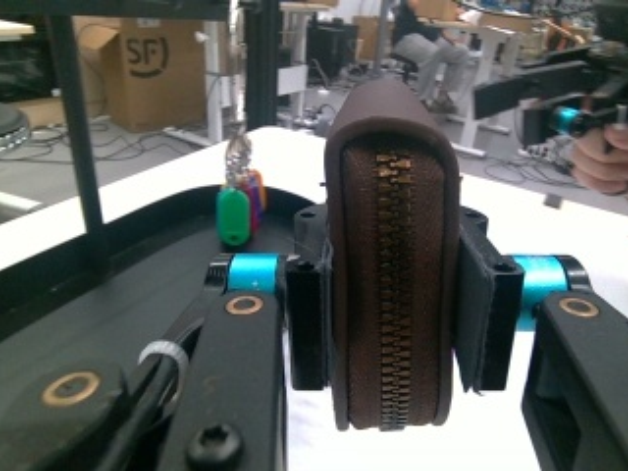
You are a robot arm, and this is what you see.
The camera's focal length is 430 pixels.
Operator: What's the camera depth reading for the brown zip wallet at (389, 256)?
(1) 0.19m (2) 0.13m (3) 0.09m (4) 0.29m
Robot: (3) 0.09m
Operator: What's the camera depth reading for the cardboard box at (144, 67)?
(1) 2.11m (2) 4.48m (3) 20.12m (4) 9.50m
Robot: (1) 2.11m
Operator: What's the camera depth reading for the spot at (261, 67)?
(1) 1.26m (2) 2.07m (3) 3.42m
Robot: (1) 1.26m
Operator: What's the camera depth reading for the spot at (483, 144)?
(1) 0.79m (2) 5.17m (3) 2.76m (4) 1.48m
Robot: (3) 2.76m
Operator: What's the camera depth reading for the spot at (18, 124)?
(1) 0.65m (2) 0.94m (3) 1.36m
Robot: (2) 0.94m
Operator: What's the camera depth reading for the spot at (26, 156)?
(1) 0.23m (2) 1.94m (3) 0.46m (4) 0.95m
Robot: (2) 1.94m
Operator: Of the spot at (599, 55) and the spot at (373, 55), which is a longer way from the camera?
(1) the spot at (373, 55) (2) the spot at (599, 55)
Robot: (1) the spot at (373, 55)
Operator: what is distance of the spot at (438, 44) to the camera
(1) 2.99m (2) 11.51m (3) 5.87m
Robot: (1) 2.99m
